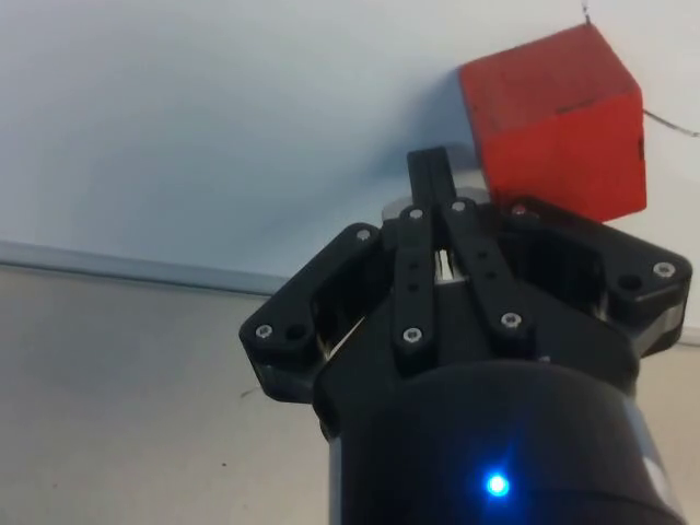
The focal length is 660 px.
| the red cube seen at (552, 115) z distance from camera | 19.8 centimetres |
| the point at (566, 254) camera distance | 17.9 centimetres |
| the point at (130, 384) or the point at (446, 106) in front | The point at (446, 106) |
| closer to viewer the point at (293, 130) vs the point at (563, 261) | The point at (563, 261) |
